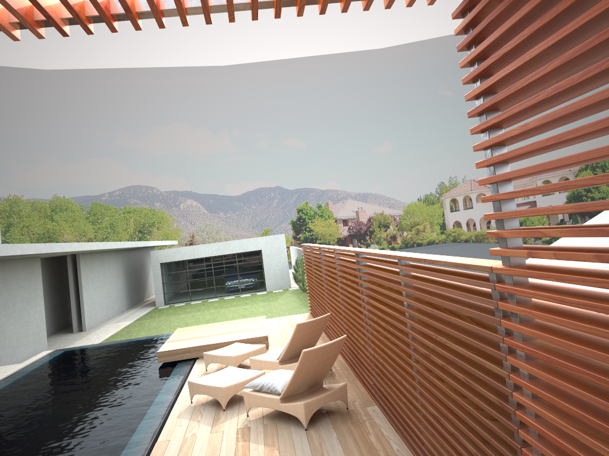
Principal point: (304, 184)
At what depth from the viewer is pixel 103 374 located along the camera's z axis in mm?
9307

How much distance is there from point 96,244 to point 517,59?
17628 millimetres

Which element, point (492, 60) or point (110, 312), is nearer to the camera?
point (492, 60)

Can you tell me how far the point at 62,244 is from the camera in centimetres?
1455

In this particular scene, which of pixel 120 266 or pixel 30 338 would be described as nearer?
pixel 30 338

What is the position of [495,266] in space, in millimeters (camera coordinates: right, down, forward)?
(922, 399, 2543)

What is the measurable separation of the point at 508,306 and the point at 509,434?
28.8 inches

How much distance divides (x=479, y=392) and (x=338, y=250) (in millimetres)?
4943

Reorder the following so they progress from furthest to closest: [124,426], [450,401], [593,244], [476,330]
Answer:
1. [593,244]
2. [124,426]
3. [450,401]
4. [476,330]

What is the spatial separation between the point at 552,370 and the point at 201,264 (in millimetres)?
25485

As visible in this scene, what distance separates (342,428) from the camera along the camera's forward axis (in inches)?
210

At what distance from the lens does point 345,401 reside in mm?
5868

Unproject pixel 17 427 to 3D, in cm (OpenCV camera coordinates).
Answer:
(-372, 317, 682)

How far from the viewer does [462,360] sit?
10.3 feet

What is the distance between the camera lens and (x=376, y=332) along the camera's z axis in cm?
552

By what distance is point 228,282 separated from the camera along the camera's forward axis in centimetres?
2672

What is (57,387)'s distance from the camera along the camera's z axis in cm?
877

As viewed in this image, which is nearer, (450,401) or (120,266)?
(450,401)

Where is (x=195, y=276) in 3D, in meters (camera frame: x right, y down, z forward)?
(-5.52, 4.72, 26.60)

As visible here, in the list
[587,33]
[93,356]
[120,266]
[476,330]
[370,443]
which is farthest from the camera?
[120,266]

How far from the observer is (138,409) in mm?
6934

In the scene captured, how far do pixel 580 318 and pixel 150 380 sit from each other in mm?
7778

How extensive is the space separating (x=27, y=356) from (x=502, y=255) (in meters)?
16.0
